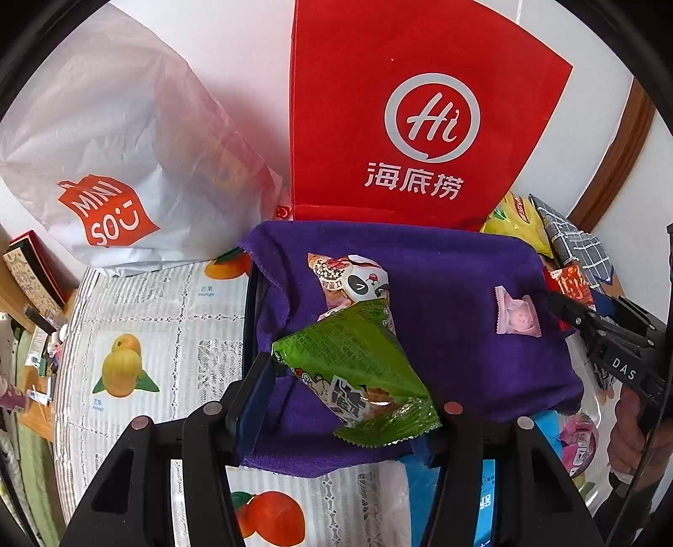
range to point (225, 438) (centimeters) = 6.5
viewer distance to point (121, 231) (centimeters) = 16.4
dist point (121, 231) to point (225, 438) (centimeters) = 20.5
